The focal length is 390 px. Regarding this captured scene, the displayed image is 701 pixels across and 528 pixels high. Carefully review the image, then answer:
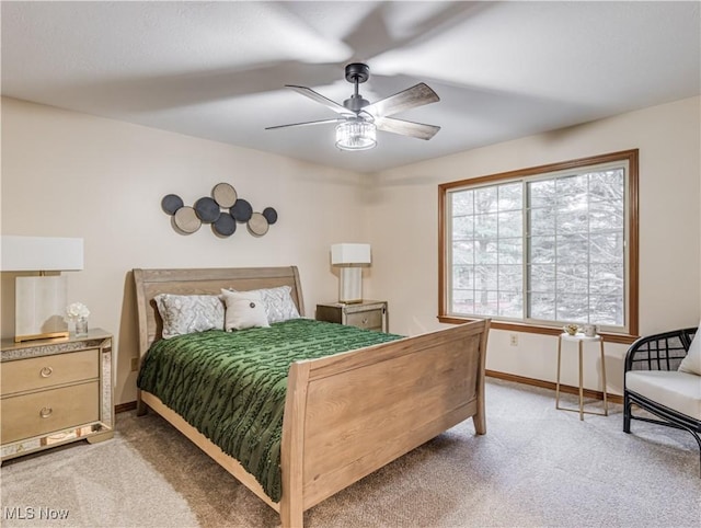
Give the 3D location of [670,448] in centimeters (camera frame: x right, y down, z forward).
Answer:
(216, 124, 262)

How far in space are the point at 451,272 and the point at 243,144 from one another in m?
2.78

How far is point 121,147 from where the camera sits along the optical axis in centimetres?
344

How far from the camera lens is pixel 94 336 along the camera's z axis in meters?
2.84

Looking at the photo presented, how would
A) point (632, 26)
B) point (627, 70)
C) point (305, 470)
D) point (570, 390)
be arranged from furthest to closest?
point (570, 390)
point (627, 70)
point (632, 26)
point (305, 470)

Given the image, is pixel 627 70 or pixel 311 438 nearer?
pixel 311 438

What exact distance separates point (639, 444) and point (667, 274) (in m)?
1.40

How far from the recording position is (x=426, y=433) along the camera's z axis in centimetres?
243

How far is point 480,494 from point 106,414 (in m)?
2.62

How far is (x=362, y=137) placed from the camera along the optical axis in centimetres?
238

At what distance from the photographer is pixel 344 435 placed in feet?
6.28

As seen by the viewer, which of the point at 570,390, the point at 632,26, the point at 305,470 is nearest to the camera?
the point at 305,470

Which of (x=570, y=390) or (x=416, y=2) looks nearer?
(x=416, y=2)

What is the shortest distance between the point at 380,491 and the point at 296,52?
2.58 m

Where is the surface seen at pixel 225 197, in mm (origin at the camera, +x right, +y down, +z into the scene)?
(-1304, -689, 4039)

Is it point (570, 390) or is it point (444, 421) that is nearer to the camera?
point (444, 421)

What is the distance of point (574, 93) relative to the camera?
2920 mm

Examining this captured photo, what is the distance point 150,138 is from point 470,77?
2852mm

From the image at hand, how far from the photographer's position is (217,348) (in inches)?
106

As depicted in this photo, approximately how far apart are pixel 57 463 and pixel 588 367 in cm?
426

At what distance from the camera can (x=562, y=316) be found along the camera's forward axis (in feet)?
12.7

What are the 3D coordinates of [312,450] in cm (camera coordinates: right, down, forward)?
(-17, 85, 177)

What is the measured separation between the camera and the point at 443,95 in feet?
9.71
